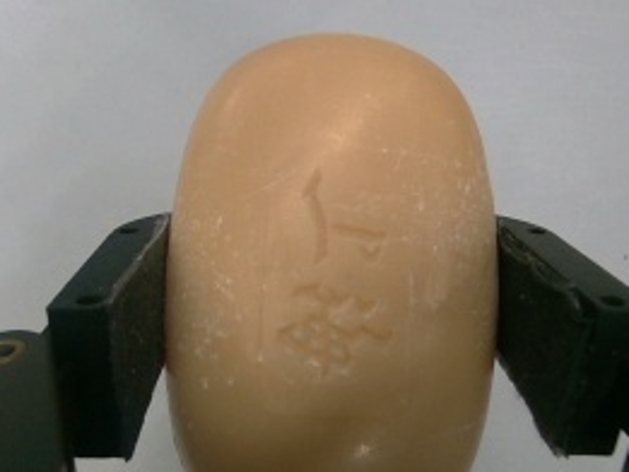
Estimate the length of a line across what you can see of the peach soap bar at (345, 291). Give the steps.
True span ≈ 5.5 cm
Edge pixels: (167, 291), (495, 291)
Span in the image = 495 - 167 = 328 px
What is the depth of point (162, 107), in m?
0.18
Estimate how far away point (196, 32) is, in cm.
18.2
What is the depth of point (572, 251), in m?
0.09
